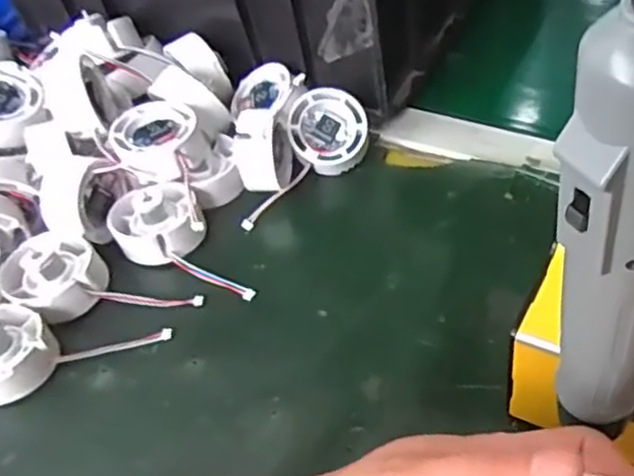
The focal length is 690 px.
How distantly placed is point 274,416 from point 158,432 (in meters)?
0.063

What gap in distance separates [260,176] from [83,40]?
0.171m

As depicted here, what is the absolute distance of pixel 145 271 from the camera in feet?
1.568

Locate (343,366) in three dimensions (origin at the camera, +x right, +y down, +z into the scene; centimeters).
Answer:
(1.6, 7.3, 38.8)

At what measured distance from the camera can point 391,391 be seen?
0.366m

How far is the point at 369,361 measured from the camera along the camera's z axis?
0.385 metres

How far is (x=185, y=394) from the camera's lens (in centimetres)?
39.8

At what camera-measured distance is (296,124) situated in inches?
19.58

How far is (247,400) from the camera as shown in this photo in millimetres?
387

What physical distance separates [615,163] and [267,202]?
1.162 feet

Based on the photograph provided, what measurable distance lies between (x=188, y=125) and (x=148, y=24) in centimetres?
15.7

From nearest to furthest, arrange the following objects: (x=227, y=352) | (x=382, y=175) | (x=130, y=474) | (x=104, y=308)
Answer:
1. (x=130, y=474)
2. (x=227, y=352)
3. (x=104, y=308)
4. (x=382, y=175)

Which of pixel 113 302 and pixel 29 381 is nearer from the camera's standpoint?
pixel 29 381

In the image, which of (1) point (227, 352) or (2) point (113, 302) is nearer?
(1) point (227, 352)

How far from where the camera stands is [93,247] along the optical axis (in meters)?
0.474

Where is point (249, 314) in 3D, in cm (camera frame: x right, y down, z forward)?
(-3.8, 4.7, 43.1)

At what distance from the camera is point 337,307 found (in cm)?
42.4

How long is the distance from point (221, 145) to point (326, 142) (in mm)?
80

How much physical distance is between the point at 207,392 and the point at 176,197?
0.141 meters

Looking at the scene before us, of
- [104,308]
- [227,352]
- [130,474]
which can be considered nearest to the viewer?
[130,474]

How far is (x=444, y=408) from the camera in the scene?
0.352 metres

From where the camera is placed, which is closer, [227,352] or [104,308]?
[227,352]

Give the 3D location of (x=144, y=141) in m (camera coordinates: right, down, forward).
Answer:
(-0.106, -0.059, 0.481)
